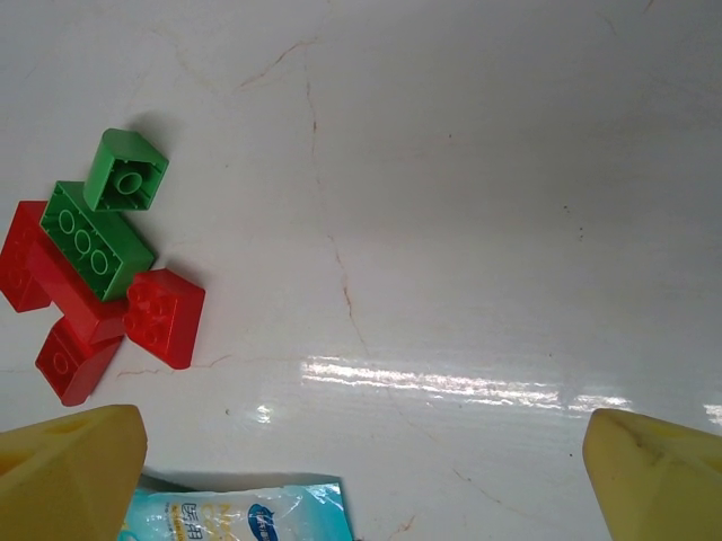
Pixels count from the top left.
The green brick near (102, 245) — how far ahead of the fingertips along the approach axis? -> approx. 142 millimetres
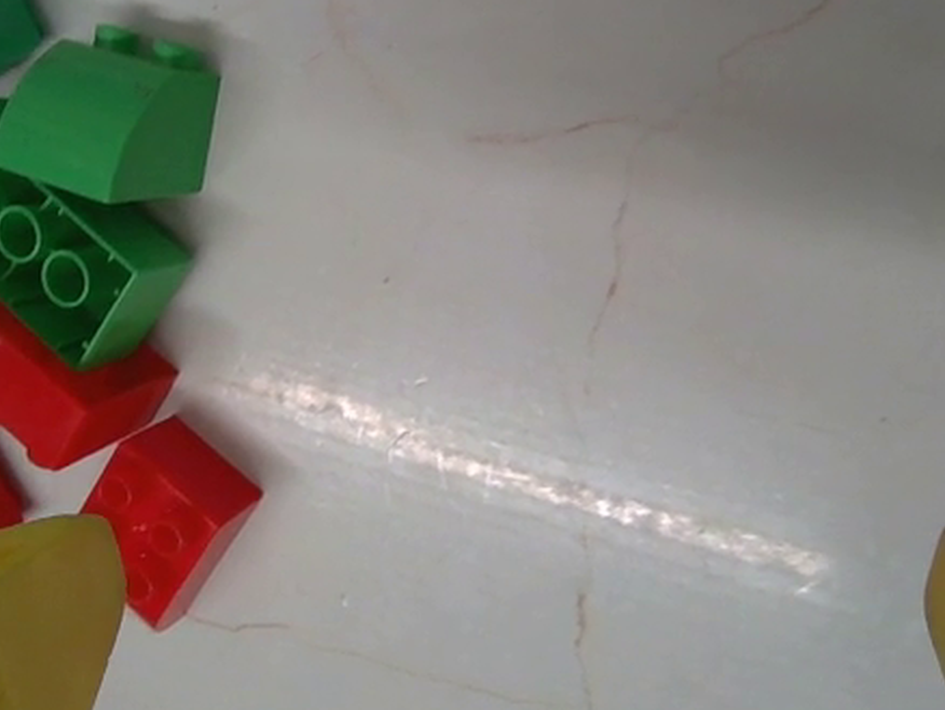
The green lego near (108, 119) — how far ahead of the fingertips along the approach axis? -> approx. 99 millimetres
